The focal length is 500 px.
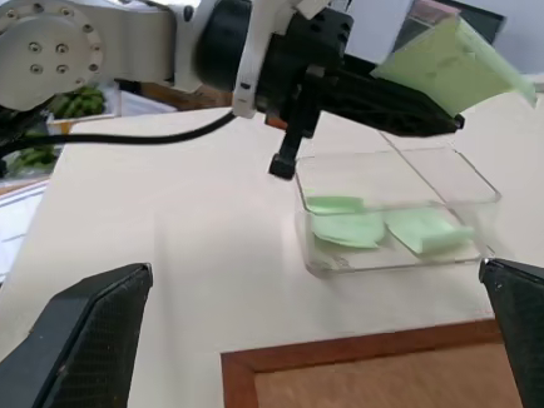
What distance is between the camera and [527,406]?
0.283ft

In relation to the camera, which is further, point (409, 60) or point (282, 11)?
point (409, 60)

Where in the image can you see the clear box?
(400, 214)

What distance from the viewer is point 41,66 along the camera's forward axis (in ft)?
0.785

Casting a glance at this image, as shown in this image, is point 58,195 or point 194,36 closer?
point 194,36

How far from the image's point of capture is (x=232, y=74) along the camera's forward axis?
0.809ft

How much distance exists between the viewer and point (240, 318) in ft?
1.074

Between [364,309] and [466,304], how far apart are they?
72 mm

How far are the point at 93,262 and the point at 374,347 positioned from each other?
9.07 inches

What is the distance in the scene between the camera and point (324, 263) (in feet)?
1.219

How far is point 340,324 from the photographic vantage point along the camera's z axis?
0.320 metres

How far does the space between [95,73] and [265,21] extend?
0.289 ft

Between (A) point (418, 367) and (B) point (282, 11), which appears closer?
(B) point (282, 11)

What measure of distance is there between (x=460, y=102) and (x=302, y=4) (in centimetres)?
10.3

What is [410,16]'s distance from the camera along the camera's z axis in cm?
108.0

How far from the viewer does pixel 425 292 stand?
0.348 meters

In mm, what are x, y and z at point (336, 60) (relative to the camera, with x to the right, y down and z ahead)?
(31, -68, 237)

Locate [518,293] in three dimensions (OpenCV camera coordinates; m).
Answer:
(0.045, 0.017, 0.089)
